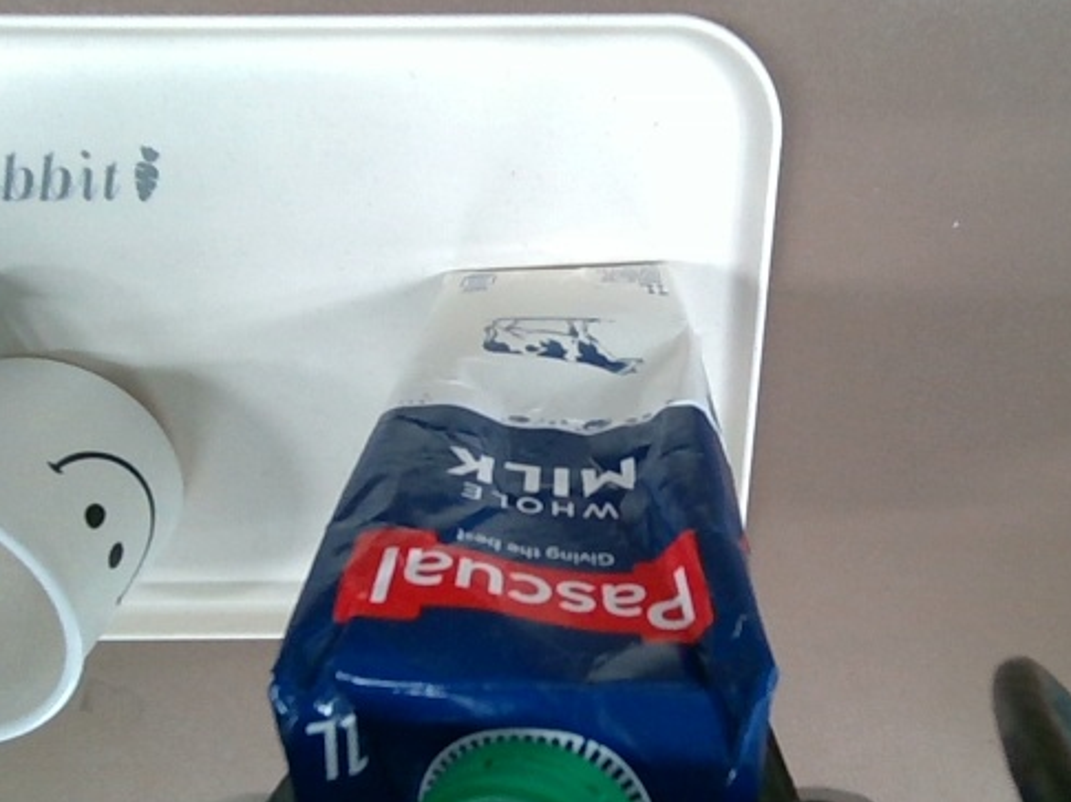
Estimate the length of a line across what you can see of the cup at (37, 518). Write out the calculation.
Real size ~ 11.4 cm
Edge pixels: (37, 359), (37, 723)
Size in the image = 723 - 359 = 364 px
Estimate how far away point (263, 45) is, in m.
0.25
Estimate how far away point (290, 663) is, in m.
0.11
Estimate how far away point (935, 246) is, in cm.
28.3
